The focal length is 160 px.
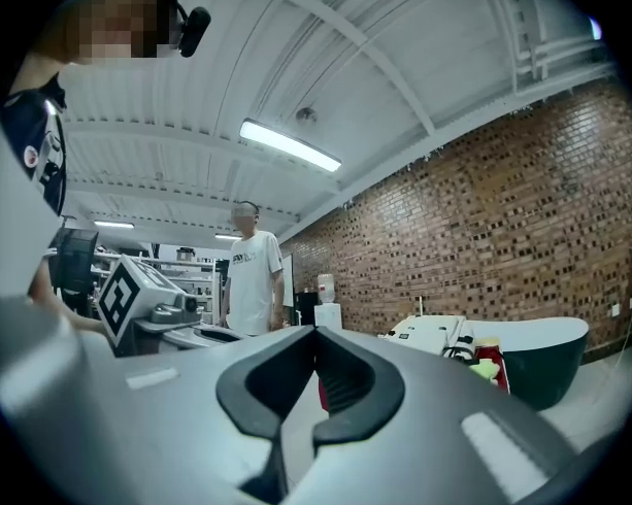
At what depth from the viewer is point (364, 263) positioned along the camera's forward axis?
209.0 centimetres

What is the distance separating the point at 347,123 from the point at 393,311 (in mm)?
2312

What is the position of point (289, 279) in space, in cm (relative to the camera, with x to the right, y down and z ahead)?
(-45.2, 46.2, 257.5)

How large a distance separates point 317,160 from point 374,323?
2.125 metres

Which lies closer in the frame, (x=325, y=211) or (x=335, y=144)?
(x=335, y=144)

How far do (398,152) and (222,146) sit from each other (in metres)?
2.299

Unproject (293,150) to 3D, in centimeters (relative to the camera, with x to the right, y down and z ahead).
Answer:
(-23.7, -105.6, 143.3)

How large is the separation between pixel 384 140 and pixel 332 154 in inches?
29.11

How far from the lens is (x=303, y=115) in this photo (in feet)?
3.613

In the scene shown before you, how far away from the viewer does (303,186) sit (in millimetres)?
2686

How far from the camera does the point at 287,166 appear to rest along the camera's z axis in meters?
2.030

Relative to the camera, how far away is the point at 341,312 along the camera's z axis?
7.752 feet

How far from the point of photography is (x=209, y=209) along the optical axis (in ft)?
10.242

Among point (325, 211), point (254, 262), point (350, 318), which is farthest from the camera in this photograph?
point (325, 211)

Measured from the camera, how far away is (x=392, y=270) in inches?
68.76

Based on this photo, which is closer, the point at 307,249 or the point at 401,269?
the point at 401,269

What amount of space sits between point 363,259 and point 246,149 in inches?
84.82

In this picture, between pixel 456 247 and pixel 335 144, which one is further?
pixel 335 144

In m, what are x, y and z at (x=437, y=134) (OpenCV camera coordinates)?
(1.414, -1.373, 1.250)

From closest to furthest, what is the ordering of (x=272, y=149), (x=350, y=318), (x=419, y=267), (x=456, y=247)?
1. (x=456, y=247)
2. (x=419, y=267)
3. (x=272, y=149)
4. (x=350, y=318)

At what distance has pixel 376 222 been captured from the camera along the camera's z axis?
6.438ft

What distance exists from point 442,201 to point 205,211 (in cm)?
438.3

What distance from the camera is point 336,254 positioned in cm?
256.2
